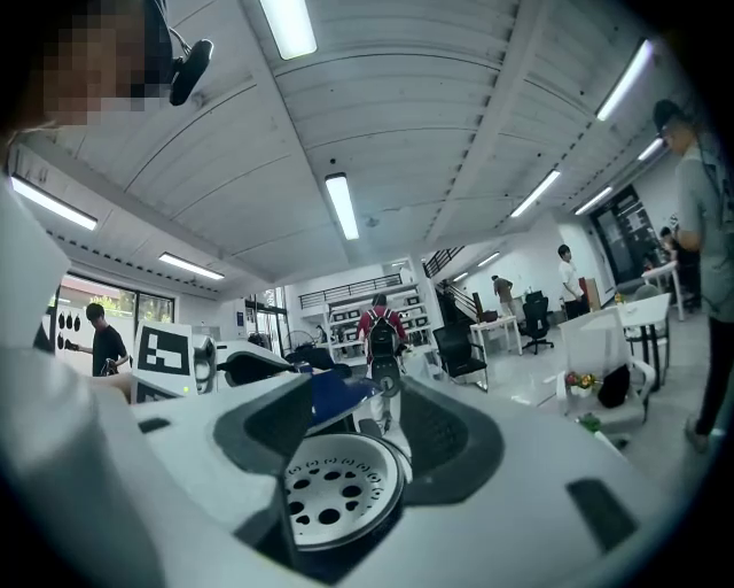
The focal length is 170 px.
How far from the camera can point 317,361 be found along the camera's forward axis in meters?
1.024

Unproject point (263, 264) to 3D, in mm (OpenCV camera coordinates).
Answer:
(-1917, -584, 3229)

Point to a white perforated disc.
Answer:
[342, 488]

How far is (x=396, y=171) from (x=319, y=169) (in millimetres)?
892

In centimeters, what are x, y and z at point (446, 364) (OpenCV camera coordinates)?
(110.6, 88.8, 194.7)

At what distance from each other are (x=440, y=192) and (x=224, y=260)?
363.3cm

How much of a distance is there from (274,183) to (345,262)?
2.341 meters

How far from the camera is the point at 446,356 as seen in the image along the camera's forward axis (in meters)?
2.077

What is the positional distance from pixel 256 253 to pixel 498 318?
15.620 feet

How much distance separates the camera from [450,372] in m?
1.856

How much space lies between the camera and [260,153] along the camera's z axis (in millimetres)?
1203

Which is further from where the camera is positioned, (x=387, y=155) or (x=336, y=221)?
(x=336, y=221)

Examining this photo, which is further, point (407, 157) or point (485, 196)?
point (485, 196)

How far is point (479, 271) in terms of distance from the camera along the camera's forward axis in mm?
4485

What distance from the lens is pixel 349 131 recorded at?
4.025 ft

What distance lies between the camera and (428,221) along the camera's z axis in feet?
9.734

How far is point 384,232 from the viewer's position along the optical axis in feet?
10.212

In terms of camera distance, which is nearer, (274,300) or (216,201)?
(216,201)
